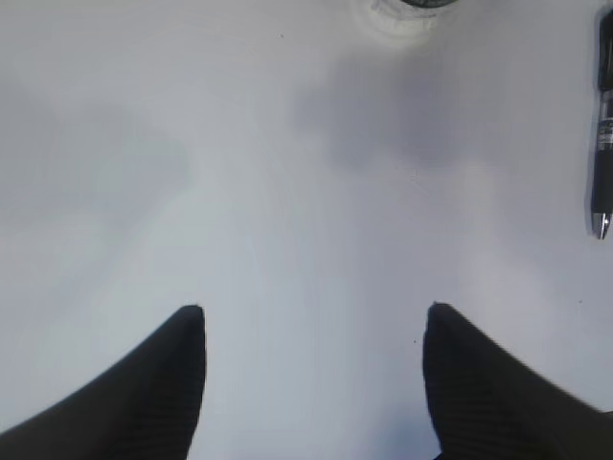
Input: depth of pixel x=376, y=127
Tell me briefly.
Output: About 28.1 centimeters from the camera.
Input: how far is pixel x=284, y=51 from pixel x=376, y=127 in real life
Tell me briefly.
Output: It's about 7.0 centimeters.
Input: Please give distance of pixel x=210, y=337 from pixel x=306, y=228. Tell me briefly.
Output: approx 8.6 centimeters
